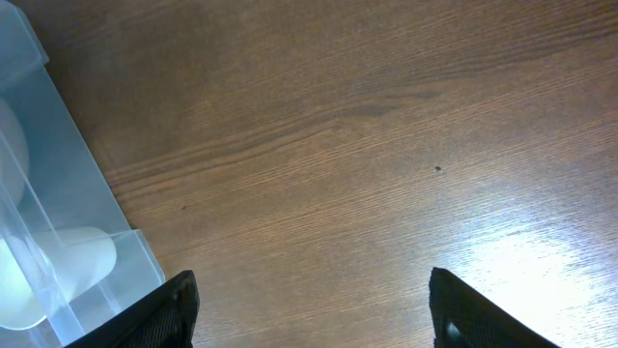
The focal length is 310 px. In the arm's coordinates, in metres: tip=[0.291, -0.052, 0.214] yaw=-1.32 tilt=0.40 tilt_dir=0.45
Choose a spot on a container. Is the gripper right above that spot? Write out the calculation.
Container: at (63, 221)
Where the gripper would land: (326, 198)
Error right in the picture: about -0.292 m
Error up in the picture: about -0.031 m
Picture right, in the arm's axes = (cos(yaw), sin(yaw)) = (cos(-1.32), sin(-1.32)) = (0.248, -0.969)
Picture up, in the arm's axes = (-sin(yaw), cos(yaw)) = (0.969, 0.248)
Move = error right * picture right + error up * picture up = -0.292 * (0.248, -0.969) + (-0.031) * (0.969, 0.248) = (-0.102, 0.275) m
Target = tip + move = (0.291, -0.052) + (-0.102, 0.275) = (0.189, 0.223) m
Length of the move = sqrt((-0.102)^2 + 0.275^2) = 0.293 m
Lined up (within 0.02 m)? 0.293 >= 0.02, so no
